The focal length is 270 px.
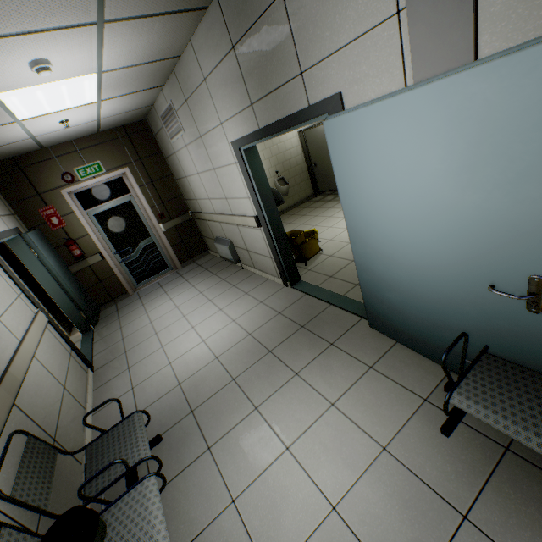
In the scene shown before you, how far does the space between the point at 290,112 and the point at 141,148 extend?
479 centimetres

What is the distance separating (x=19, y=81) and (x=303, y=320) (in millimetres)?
3756

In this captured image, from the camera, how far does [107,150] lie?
559 cm

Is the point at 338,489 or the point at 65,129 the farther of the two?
the point at 65,129

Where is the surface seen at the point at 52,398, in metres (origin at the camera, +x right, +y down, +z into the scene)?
(-2.14, 1.25, 2.66)

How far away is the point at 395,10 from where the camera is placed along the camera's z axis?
1.42m

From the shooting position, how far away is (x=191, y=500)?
2.00 metres

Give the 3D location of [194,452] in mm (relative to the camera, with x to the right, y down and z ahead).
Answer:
(-658, 1559, 2326)

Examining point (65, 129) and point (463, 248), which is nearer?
point (463, 248)

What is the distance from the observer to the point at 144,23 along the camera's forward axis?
2.38 meters

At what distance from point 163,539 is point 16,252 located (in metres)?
5.09

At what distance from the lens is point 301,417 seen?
7.47 ft

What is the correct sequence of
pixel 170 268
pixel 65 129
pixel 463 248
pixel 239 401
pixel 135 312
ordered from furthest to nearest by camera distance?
pixel 170 268, pixel 135 312, pixel 65 129, pixel 239 401, pixel 463 248

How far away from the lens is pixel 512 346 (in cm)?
161

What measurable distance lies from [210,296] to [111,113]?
3491 millimetres

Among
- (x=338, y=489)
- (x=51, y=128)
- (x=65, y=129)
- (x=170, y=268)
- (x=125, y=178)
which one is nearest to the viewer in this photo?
(x=338, y=489)

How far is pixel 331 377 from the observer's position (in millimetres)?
2525

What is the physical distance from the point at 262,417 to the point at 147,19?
3.61 meters

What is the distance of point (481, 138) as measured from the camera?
1249 mm

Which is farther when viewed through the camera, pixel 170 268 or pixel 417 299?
pixel 170 268

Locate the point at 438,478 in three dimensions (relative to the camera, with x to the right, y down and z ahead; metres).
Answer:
(1.01, 1.26, 1.64)

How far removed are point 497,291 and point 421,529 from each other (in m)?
1.36

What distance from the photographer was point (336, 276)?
404 cm
